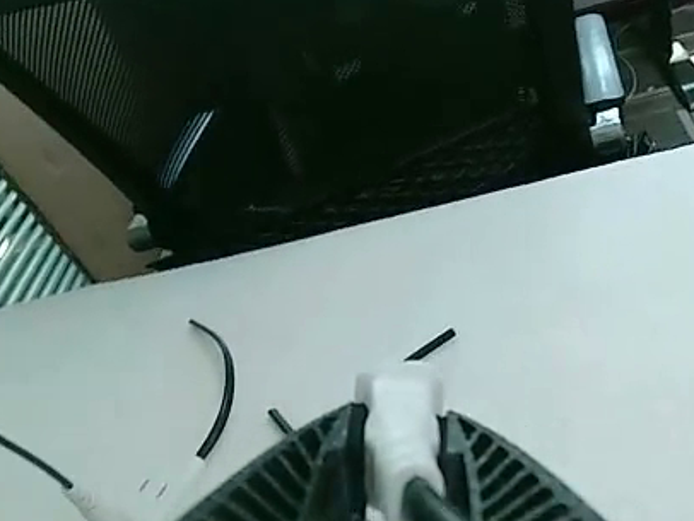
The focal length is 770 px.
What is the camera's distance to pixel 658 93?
62.29 inches

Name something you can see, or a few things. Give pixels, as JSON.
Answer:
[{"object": "black mesh chair", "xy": [383, 62]}, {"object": "white two-prong plug", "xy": [395, 403]}]

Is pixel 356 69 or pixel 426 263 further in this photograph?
pixel 356 69

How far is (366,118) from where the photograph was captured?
0.705 metres

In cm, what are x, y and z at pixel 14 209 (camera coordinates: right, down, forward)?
(-50.3, -7.5, 125.7)

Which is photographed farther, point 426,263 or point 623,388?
point 426,263

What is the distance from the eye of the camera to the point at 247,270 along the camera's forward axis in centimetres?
49.6

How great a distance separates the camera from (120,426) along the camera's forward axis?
0.422 m

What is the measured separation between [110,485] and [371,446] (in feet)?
1.001

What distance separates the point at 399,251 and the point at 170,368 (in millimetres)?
147

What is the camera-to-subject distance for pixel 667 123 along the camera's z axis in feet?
4.897

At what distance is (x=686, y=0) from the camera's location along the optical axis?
6.275ft

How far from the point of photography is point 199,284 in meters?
0.502

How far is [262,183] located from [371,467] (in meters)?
0.661

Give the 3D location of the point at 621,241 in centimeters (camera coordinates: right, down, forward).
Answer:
(14.6, -1.1, 40.1)

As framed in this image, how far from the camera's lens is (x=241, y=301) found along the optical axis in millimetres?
473

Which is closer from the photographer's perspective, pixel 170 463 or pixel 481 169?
pixel 170 463

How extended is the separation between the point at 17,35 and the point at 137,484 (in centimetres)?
39.3
